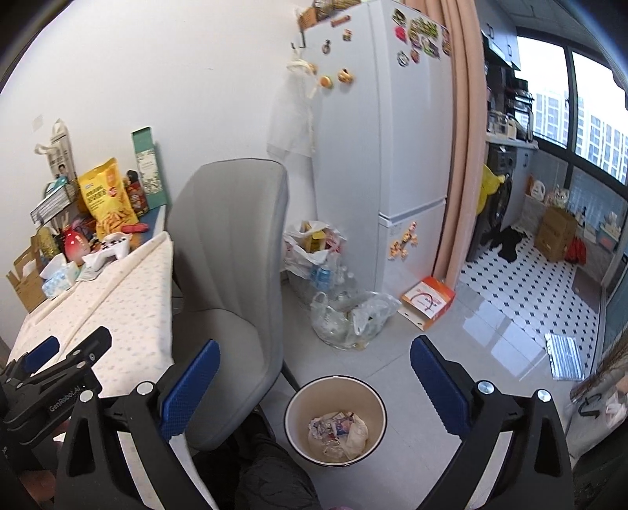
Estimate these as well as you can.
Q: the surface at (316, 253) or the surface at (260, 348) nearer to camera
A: The surface at (260, 348).
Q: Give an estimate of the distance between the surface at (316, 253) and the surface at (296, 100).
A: 74.3 cm.
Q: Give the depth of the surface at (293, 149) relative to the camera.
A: 99.6 cm.
